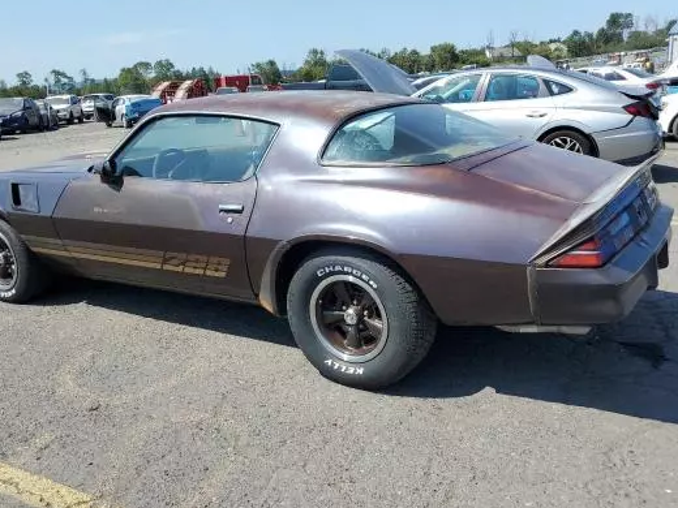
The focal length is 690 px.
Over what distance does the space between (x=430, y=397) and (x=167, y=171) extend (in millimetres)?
1993

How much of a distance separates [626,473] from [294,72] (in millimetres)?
58671

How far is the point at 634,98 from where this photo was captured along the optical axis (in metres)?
8.52

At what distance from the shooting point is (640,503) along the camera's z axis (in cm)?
254

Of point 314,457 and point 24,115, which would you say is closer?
point 314,457

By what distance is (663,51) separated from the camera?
5007 centimetres

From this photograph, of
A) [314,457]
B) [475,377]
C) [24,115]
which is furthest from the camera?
[24,115]

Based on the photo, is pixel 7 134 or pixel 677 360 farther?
pixel 7 134

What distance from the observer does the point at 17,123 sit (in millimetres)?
26793

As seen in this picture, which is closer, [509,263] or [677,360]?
[509,263]

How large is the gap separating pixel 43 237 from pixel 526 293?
3.22 m

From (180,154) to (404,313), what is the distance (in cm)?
174

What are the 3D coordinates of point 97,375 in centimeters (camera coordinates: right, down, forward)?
(-134, 68, 379)

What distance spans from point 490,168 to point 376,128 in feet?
2.22

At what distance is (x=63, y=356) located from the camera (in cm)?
406

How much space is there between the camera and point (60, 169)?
15.4 ft

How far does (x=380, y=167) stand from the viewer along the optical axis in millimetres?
3370

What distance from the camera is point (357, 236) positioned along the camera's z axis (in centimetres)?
323

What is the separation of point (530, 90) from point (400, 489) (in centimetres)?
726

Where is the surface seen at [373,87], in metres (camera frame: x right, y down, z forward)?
(0.29, -1.40, 5.85)

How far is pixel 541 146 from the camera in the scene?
162 inches

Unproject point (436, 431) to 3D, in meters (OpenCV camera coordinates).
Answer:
(0.43, 0.79, 3.07)

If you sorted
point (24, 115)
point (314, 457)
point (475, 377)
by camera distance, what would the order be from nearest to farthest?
1. point (314, 457)
2. point (475, 377)
3. point (24, 115)
